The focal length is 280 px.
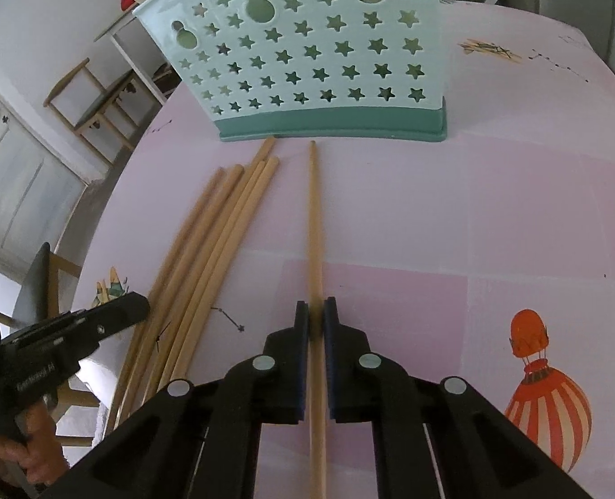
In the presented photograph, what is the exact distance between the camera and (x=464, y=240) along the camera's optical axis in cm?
12.1

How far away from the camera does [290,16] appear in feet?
0.35

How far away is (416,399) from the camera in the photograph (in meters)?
0.06

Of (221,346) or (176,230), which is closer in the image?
(221,346)

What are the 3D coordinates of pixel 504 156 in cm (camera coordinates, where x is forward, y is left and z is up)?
(13.1, -12.1, 5.7)

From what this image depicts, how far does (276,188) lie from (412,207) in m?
0.08

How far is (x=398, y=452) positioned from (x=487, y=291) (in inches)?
3.58

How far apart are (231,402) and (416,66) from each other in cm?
16.8

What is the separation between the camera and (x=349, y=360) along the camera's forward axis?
0.08m

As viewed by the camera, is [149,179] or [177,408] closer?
[177,408]

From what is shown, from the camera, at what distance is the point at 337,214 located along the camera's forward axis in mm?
147

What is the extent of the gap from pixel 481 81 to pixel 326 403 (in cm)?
25.3

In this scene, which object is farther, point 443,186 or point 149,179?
point 149,179

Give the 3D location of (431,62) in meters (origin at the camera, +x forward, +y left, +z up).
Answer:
(0.110, -0.065, 0.098)

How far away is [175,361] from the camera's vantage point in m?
0.14

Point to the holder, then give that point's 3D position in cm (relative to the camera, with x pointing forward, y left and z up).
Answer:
(317,57), at (12.9, -0.5, 10.8)

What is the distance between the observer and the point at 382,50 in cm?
11.4

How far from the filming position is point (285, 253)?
0.15 meters
